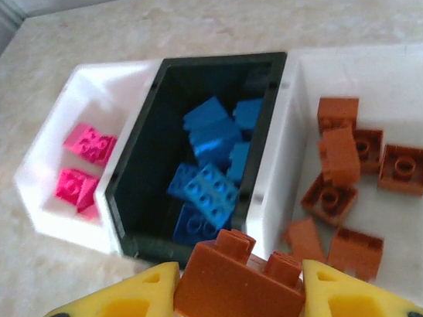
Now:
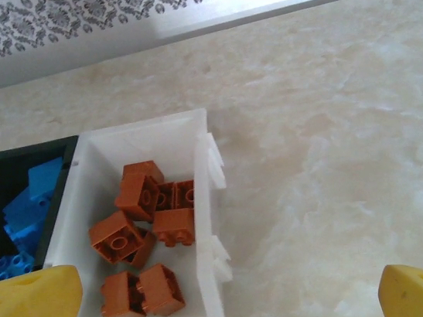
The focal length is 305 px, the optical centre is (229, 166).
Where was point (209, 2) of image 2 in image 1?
out of view
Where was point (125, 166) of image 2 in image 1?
[322, 99]
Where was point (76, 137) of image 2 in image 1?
[285, 54]
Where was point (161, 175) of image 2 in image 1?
[358, 116]
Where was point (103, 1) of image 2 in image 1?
out of view
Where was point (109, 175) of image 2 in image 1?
[303, 105]
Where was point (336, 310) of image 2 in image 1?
out of view
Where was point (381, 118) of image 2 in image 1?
out of view
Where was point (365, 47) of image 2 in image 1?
out of view
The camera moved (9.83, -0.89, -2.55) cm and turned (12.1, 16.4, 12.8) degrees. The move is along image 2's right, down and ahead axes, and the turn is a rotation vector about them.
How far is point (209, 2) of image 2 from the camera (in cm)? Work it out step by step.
Match in image 1: out of view, so can't triangulate
Estimated depth ≈ 44.9 cm
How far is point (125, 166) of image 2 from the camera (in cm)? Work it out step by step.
Match in image 1: (322, 99)
Lens distortion: small
Without the rotation = (322, 99) rotated by (-12.1, -16.4, -12.8) degrees = (222, 157)
Parallax in x = 222 − 125 = 97 px
Pixels from centre = 222 − 229 = -7 px
Depth = (focal length × move right − pixels from centre × move ahead) ÷ parallax = (305 × 9.83 − (-7) × (-2.55)) ÷ 97 = (2998.15 − 17.85) ÷ 97 = 2980.3 ÷ 97 = 30.7 cm
